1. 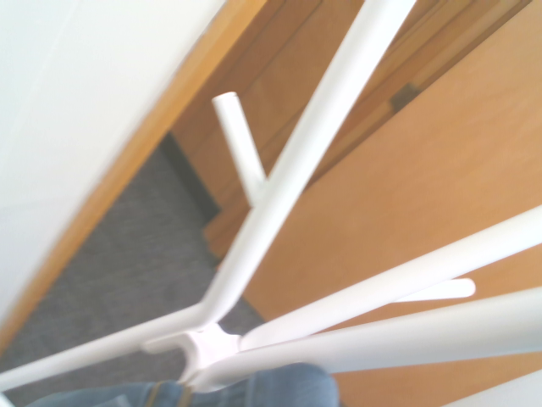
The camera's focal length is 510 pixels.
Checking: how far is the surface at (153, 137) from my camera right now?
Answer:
About 30.7 inches
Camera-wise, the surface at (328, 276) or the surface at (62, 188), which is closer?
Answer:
The surface at (62, 188)
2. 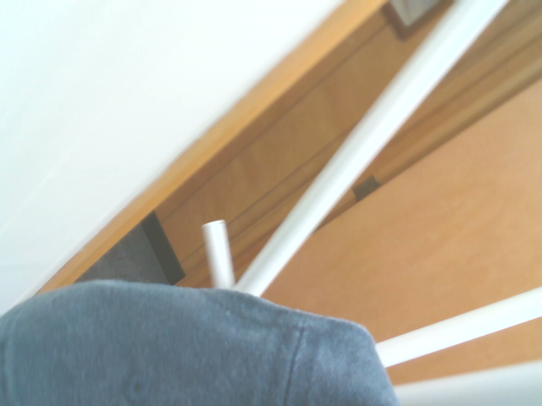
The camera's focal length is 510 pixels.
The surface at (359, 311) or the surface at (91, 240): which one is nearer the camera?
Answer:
The surface at (91, 240)
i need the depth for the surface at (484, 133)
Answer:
About 57.0 inches
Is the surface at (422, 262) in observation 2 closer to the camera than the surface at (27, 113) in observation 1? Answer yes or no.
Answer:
No
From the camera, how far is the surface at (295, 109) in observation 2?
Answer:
About 73.2 inches
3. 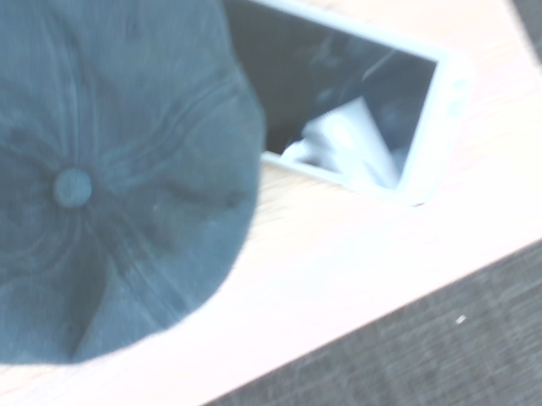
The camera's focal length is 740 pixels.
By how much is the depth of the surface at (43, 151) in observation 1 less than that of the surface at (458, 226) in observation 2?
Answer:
32.2 inches
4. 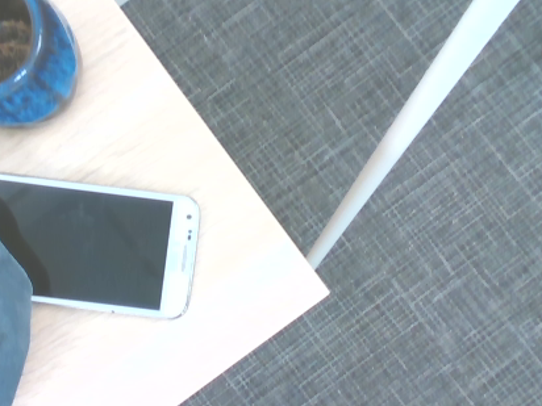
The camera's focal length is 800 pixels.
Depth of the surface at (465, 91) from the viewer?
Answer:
About 46.0 inches
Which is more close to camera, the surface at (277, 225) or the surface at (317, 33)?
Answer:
The surface at (277, 225)
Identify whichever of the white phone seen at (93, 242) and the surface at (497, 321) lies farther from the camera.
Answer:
The surface at (497, 321)
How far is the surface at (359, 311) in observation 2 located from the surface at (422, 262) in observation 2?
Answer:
About 10.6 inches
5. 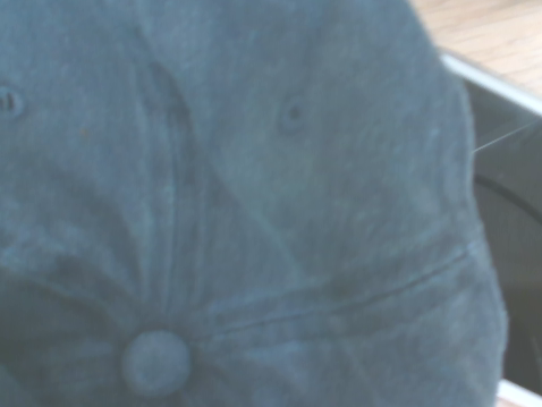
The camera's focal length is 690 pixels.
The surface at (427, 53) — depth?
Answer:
About 5.4 inches
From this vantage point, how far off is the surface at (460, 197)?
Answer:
About 5.5 inches
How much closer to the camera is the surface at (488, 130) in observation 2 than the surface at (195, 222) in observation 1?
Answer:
25.3 inches
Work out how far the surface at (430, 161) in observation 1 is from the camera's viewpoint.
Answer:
About 61.0 inches
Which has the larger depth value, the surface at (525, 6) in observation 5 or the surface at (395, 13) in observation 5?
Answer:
The surface at (525, 6) in observation 5
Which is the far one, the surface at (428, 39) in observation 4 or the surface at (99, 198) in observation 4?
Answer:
The surface at (428, 39) in observation 4
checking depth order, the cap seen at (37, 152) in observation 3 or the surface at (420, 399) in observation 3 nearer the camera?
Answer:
The cap seen at (37, 152) in observation 3
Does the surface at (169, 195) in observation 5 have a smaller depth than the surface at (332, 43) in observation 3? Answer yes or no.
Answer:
Yes
